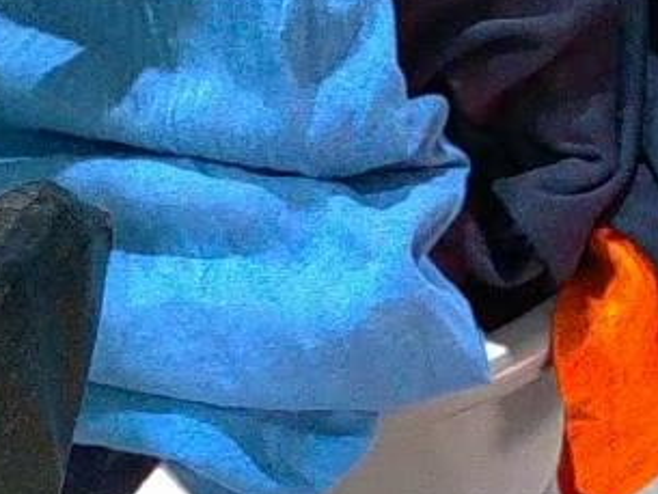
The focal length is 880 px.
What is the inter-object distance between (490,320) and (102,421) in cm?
10.5

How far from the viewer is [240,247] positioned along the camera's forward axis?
21.7 centimetres

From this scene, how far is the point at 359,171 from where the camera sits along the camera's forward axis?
0.218 meters

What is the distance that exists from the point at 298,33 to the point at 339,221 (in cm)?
4.6

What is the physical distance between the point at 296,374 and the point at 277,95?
0.066 m

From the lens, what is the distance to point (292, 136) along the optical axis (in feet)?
0.691

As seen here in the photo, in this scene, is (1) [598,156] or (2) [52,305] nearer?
(2) [52,305]

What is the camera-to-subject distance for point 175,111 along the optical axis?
0.719ft

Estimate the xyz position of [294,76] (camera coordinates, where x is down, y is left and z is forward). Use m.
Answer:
(-0.040, 0.008, 0.209)

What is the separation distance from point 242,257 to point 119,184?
36 millimetres

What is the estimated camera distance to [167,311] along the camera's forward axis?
21.5cm

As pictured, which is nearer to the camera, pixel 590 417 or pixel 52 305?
pixel 52 305

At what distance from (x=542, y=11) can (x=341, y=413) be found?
0.379 feet

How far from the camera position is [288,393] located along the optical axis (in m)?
0.213

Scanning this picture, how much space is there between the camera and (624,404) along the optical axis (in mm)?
233

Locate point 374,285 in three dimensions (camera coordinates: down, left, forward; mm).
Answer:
(9, -11, 204)

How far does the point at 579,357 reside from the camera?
0.734 ft

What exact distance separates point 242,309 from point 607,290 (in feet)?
0.297

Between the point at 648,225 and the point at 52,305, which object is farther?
the point at 648,225

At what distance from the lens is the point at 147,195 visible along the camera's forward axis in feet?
0.720

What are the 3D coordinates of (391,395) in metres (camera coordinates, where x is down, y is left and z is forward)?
(0.036, -0.016, 0.216)
